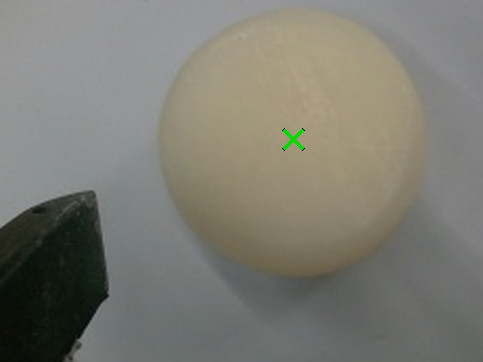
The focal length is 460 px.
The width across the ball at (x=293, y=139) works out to 2.4 in.
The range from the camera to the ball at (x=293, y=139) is 3.9 in.
